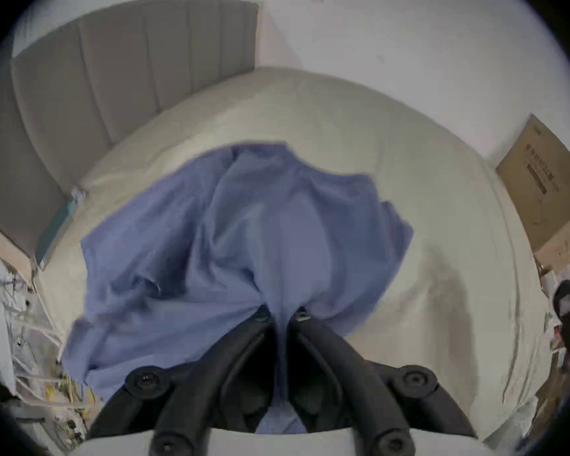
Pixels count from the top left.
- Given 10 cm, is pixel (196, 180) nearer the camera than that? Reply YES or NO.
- NO.
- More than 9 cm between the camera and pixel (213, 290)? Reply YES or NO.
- YES.
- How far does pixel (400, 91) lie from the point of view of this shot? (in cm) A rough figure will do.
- 63 cm.
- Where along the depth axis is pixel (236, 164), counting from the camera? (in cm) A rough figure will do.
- 23 cm.
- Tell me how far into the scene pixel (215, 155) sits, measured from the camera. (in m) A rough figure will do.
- 0.24 m.
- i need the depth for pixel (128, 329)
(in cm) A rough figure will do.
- 12 cm.
